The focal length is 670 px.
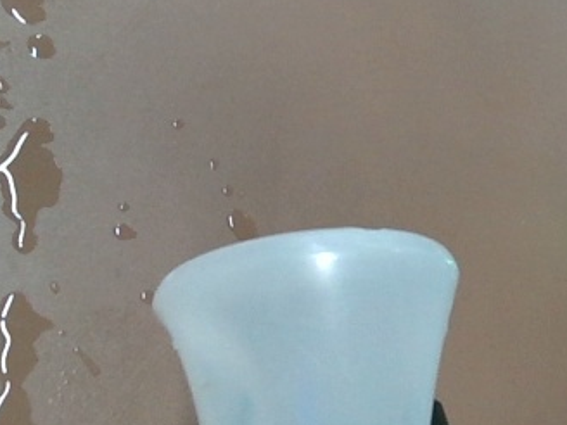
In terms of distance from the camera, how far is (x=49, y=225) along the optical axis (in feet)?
1.024

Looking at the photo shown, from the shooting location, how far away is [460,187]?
412 millimetres

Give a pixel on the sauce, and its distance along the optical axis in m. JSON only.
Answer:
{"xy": [310, 408], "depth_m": 0.114}

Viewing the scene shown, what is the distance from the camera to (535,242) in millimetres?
419

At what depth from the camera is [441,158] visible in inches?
16.28

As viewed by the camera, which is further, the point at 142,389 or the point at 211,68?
the point at 211,68

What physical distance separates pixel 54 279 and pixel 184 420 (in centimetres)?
8.3

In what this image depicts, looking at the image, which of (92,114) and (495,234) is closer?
(92,114)

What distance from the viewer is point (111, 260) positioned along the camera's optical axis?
316mm

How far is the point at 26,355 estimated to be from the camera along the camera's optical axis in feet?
0.950

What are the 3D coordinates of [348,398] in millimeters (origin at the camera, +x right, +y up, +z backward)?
(11, -31, -114)

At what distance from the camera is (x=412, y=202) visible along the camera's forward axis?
1.288ft

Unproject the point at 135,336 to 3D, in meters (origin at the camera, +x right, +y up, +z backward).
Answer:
(-0.064, -0.054, -0.308)

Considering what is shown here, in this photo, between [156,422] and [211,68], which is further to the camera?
[211,68]

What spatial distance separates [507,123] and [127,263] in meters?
0.274

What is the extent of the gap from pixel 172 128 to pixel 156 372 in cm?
12.2

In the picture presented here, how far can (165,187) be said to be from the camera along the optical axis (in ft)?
1.112
